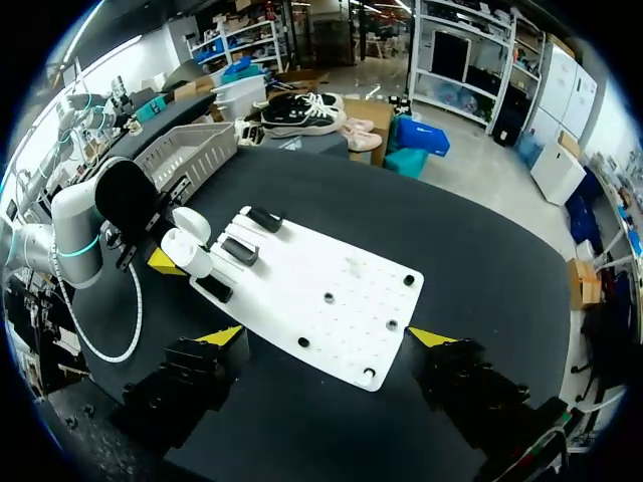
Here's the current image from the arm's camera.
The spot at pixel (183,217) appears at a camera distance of fourteen centimetres.
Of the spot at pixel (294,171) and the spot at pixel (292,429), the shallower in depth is the spot at pixel (292,429).
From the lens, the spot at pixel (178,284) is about twenty-eight centimetres away.
